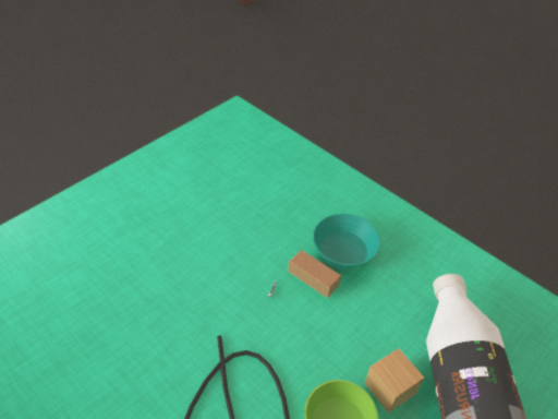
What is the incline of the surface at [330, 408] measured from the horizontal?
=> 0 deg
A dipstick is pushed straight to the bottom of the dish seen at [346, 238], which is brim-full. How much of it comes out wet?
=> 20 mm
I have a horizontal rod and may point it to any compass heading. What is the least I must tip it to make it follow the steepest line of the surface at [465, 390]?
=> 36 deg
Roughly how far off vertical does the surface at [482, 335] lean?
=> 82 deg
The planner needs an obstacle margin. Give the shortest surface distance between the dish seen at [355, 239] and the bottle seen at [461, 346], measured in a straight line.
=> 67 mm
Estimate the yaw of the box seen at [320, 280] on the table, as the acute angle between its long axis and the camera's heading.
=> 53 deg
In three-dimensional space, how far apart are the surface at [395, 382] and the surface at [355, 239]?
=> 188 mm
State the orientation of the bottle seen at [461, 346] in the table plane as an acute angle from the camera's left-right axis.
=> 90 deg
